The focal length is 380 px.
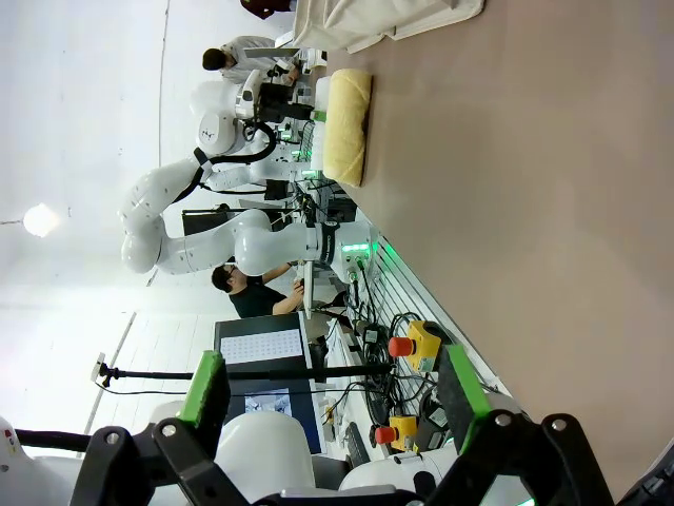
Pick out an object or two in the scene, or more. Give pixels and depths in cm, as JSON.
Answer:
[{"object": "table", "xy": [548, 211], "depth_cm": 25.5}, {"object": "yellow towel", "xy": [348, 127], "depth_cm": 67.4}]

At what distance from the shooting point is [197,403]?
0.106m

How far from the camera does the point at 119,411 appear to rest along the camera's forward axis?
10.551 feet

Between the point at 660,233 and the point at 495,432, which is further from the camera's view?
the point at 660,233

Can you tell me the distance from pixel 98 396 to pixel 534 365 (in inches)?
166.96

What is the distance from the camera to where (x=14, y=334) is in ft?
11.872

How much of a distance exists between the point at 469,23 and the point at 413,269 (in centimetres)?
31.5

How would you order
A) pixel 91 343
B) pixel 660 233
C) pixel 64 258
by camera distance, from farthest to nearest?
1. pixel 64 258
2. pixel 91 343
3. pixel 660 233

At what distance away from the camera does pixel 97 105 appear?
4543mm

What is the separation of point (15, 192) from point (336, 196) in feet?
18.696

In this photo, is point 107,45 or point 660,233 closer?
point 660,233

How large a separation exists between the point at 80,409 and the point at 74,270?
2.733 m

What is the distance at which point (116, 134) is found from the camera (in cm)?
477.8

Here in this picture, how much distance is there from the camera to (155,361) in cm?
395.5

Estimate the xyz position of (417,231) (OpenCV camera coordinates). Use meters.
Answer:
(0.104, -0.038, 0.490)

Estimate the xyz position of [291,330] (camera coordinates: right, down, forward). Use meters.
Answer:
(-0.180, 0.270, 1.457)

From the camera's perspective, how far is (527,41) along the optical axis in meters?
0.256

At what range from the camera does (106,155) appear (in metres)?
4.832
